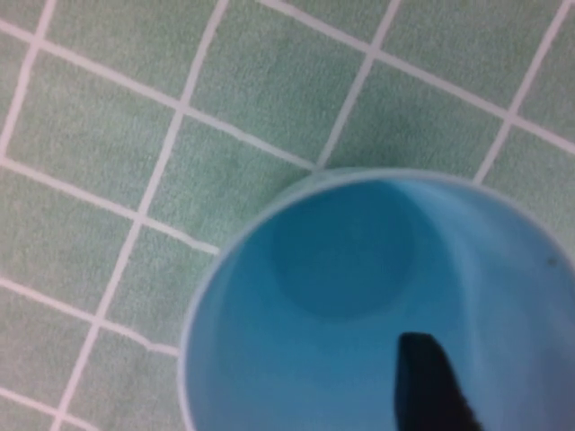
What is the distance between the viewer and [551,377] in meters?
0.119

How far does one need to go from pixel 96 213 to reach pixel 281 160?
0.066m

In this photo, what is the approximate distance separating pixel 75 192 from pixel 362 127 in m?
0.100

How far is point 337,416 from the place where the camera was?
14.9cm

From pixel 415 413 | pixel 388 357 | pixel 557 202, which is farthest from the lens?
pixel 557 202

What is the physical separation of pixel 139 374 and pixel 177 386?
0.015m

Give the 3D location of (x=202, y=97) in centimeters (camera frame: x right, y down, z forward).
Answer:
(-2.6, -4.1, 18.0)

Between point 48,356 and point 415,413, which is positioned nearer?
point 415,413

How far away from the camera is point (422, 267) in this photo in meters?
0.189

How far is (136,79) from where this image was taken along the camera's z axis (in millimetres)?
178

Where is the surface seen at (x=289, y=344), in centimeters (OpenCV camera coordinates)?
(0.3, 3.9, 17.2)

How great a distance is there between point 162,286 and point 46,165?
0.057 m

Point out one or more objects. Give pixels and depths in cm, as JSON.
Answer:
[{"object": "blue cup", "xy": [341, 260], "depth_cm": 19.2}]

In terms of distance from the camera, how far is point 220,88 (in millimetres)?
179

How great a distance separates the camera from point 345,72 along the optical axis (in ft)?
0.591

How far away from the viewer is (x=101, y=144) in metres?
0.183

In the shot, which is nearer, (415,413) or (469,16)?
(415,413)

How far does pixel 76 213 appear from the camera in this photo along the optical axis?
18.8cm
